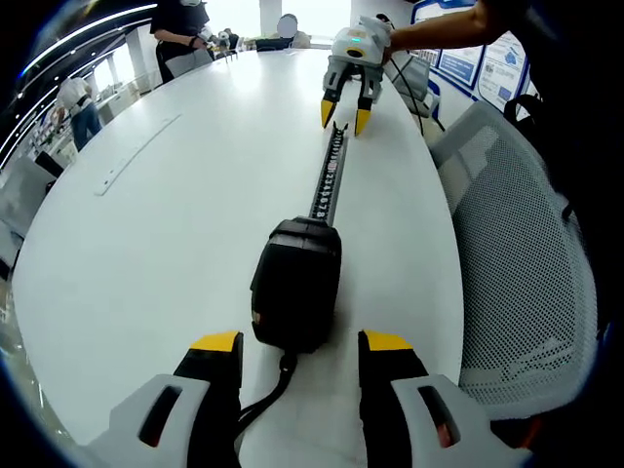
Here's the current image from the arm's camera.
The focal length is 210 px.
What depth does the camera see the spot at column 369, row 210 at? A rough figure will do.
Roughly 23 centimeters from the viewpoint.

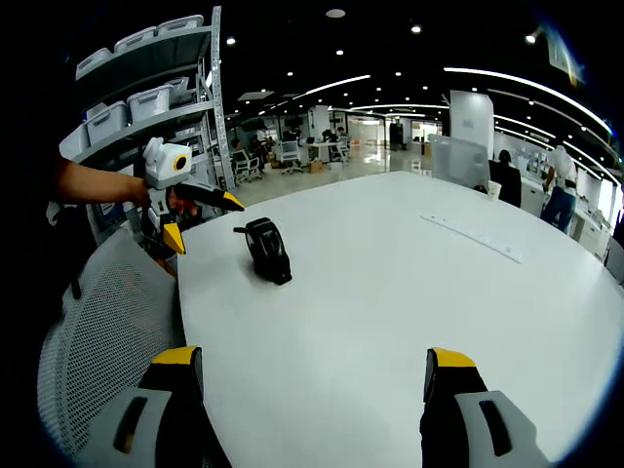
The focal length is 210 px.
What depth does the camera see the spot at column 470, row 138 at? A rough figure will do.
Roughly 326 centimeters from the viewpoint.

